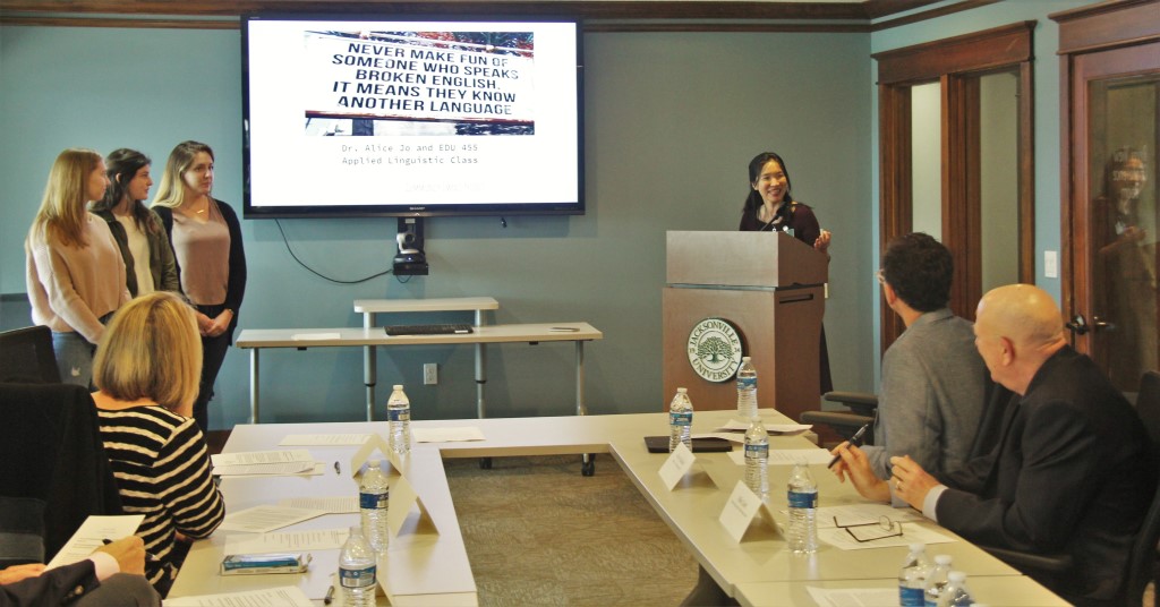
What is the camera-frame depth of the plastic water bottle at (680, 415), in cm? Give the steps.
Edge pixels: (681, 387), (680, 445)
True size across the view ≈ 16.4 cm
Size in the image = √((681 - 680)² + (445 - 387)²) = 58 px
Focal length ≈ 1160 px
Distance = focal length × true size / size in the image = 1160 × 16.4 / 58 = 328.0 cm
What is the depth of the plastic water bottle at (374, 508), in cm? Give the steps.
Edge pixels: (378, 460), (378, 555)
True size across the view ≈ 19.5 cm
Size in the image = 555 - 460 = 95 px
Distance = focal length × true size / size in the image = 1160 × 19.5 / 95 = 238.1 cm
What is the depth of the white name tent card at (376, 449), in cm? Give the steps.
Edge pixels: (350, 463), (402, 463)
True size across the view ≈ 13.2 cm
Size in the image = 402 - 350 = 52 px
Distance = focal length × true size / size in the image = 1160 × 13.2 / 52 = 294.5 cm
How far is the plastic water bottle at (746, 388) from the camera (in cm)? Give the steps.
Edge pixels: (746, 356), (746, 420)
True size across the view ≈ 20.8 cm
Size in the image = 420 - 356 = 64 px
Distance = focal length × true size / size in the image = 1160 × 20.8 / 64 = 377.0 cm
